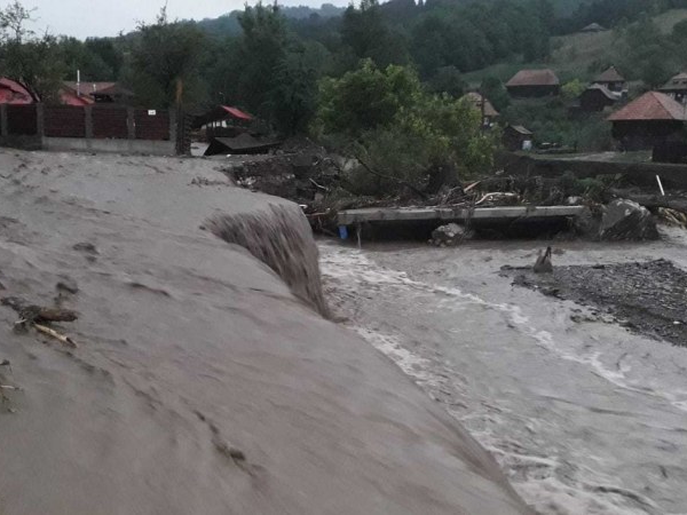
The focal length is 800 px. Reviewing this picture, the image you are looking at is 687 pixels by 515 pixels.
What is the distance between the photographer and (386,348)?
43.1 ft

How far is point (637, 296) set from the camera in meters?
17.9

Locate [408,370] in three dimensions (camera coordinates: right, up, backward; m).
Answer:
(0.96, -1.68, -11.95)

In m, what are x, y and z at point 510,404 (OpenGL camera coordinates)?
(2.25, -1.99, -10.87)

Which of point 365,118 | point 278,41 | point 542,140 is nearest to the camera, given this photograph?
point 365,118

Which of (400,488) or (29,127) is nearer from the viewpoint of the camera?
(400,488)

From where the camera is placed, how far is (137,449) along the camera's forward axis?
489 centimetres

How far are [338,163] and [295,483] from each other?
33640 mm

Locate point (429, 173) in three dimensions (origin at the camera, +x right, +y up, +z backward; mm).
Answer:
(3509, 3425, -32609)

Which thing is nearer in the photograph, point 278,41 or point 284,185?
point 284,185

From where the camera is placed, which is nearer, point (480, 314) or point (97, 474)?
point (97, 474)

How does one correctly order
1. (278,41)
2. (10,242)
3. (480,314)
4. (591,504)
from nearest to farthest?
(591,504) → (10,242) → (480,314) → (278,41)

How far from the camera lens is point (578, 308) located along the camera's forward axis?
1712cm

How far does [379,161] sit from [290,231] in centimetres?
1723

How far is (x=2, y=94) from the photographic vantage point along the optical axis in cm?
4270

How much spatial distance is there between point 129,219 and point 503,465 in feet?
24.7

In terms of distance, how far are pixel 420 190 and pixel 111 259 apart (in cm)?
2288

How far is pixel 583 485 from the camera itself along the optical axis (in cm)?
835

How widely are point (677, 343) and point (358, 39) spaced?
2392 inches

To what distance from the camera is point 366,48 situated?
232ft

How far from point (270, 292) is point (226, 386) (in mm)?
3083

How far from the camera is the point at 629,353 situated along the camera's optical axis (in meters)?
13.9

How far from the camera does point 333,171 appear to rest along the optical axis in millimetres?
35600
